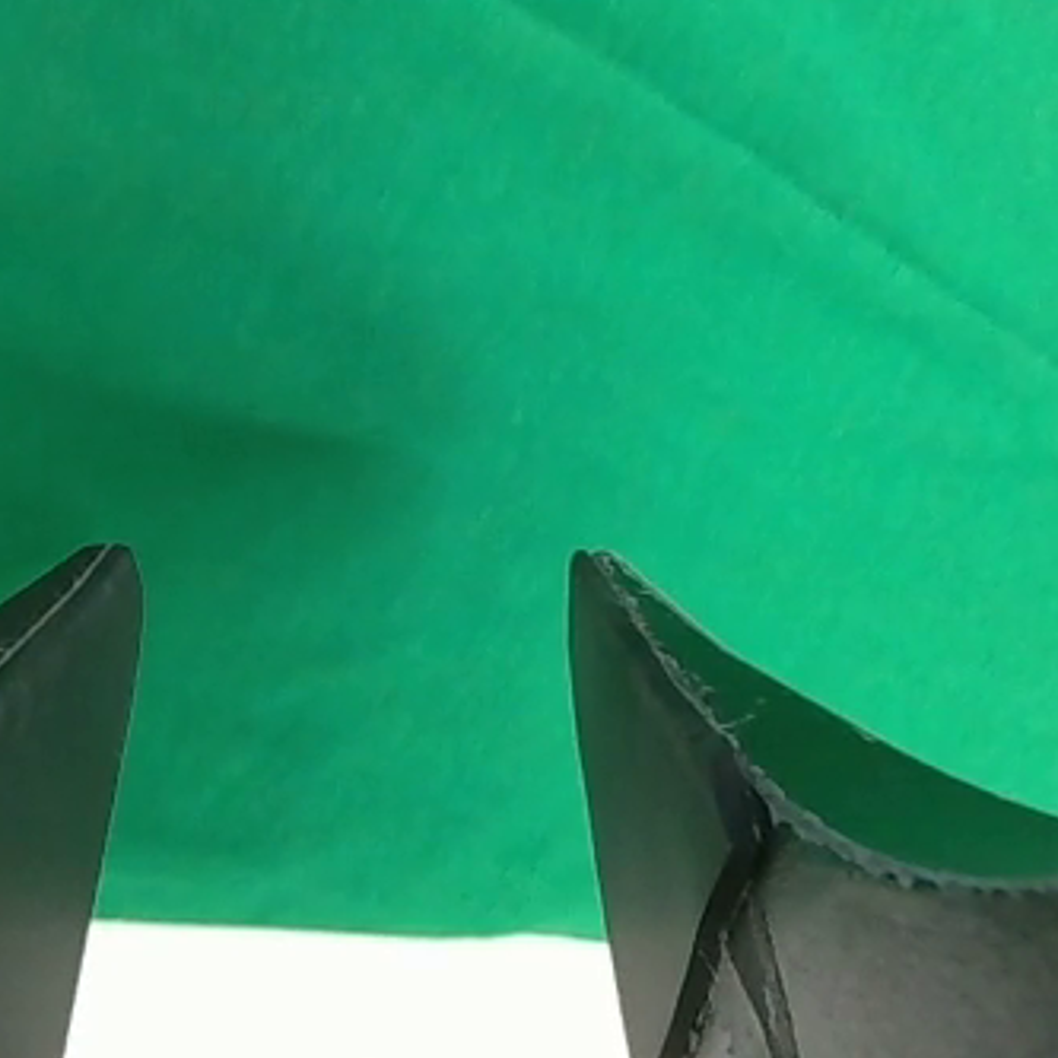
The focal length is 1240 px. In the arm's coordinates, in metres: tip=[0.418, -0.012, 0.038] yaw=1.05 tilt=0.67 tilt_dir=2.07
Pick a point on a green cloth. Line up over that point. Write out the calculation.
Green cloth: at (357, 106)
Where the gripper would land: (289, 504)
Gap right in the picture ≈ 0.009 m
Gap up in the picture ≈ 0.052 m
Picture right, in the arm's axes = (cos(yaw), sin(yaw)) = (cos(1.05), sin(1.05)) = (0.498, 0.867)
Picture up, in the arm's axes = (-sin(yaw), cos(yaw)) = (-0.867, 0.498)
Move = gap right · picture right + gap up · picture up = 0.009 · (0.498, 0.867) + 0.052 · (-0.867, 0.498) = (-0.041, 0.034) m
Goal = tip + move = (0.418, -0.012) + (-0.041, 0.034) = (0.377, 0.022) m
Distance to move = √((-0.041)² + 0.034²) = 0.053 m
Lined up to begin with (within 0.02 m)? 0.053 ≥ 0.02, so no
